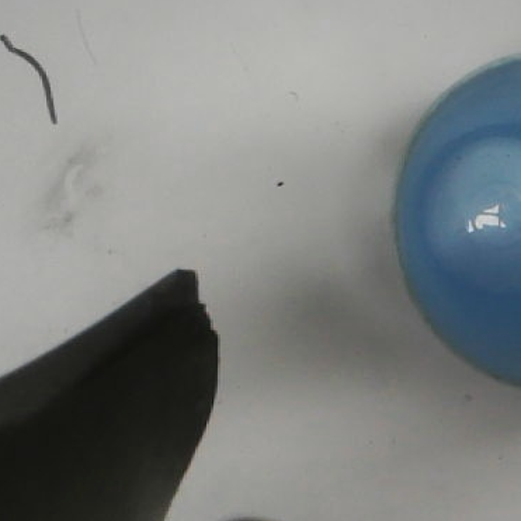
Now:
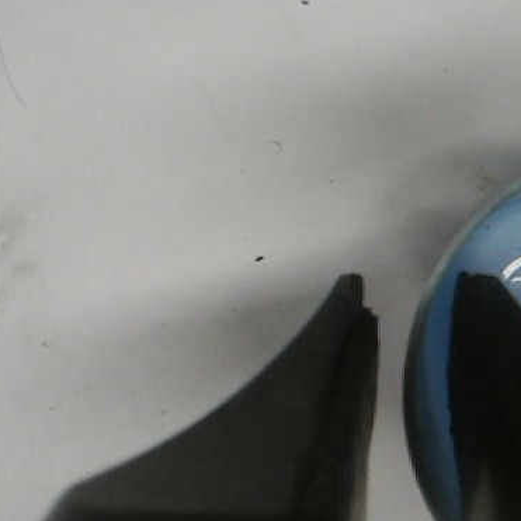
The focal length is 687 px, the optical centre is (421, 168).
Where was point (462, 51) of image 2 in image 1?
[438, 23]
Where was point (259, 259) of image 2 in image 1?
[280, 184]
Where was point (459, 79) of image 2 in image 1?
[436, 44]
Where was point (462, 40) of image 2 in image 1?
[438, 14]
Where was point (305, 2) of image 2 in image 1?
out of view
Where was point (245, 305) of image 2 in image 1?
[268, 220]
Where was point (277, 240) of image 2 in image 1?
[294, 170]
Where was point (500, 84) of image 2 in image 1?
[468, 49]
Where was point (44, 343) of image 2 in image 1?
[110, 250]
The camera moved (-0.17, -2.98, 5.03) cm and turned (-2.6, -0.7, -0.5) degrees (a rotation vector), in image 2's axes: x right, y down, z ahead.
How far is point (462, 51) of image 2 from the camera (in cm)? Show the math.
Match in image 1: (438, 23)
Lens distortion: small
Corrected for the turn = (438, 23) rotated by (2.6, 0.7, 0.5) degrees = (448, -10)
Disparity in y = -10 - 51 = -61 px
Pixels from centre = -10 - 168 = -178 px
Depth = (focal length × move down - pixels from centre × move ahead) / disparity = (687 × (-2.98) - (-178) × 5.03) / (-61) = (-2047.26 - (-895.34)) / (-61) = -1151.92 / (-61) = 18.9 cm
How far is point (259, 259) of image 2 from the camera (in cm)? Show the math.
Match in image 1: (280, 184)
Lens distortion: small
Corrected for the turn = (280, 184) rotated by (2.6, 0.7, 0.5) degrees = (289, 152)
Disparity in y = 152 - 259 = -107 px
Pixels from centre = 152 - 168 = -16 px
Depth = (focal length × move down - pixels from centre × move ahead) / disparity = (687 × (-2.98) - (-16) × 5.03) / (-107) = (-2047.26 - (-80.48)) / (-107) = -1966.78 / (-107) = 18.4 cm
